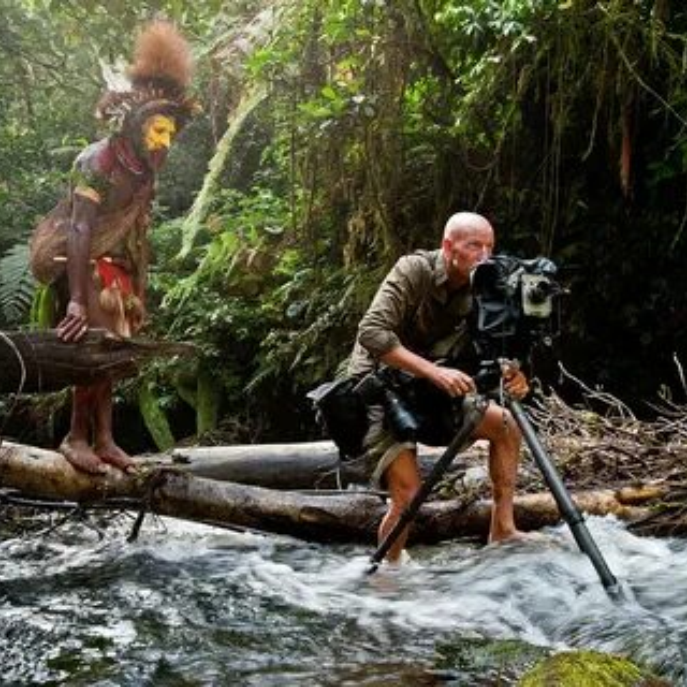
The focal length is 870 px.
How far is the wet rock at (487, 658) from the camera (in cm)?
270.3
